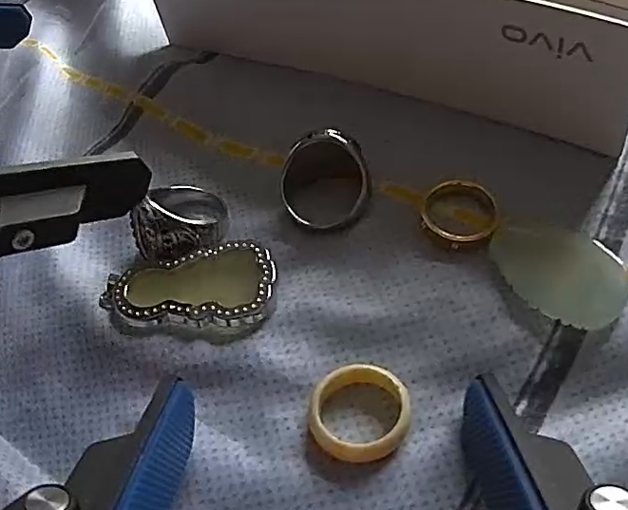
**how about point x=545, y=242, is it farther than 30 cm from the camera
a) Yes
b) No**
b)

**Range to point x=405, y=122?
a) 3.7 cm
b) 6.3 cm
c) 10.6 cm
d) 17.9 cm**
d)

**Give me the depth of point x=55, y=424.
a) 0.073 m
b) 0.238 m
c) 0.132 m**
c)

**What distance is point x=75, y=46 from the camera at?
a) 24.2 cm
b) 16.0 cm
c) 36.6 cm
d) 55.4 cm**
a)

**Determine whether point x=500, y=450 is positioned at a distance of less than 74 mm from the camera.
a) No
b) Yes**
a)

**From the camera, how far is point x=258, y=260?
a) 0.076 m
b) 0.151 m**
b)

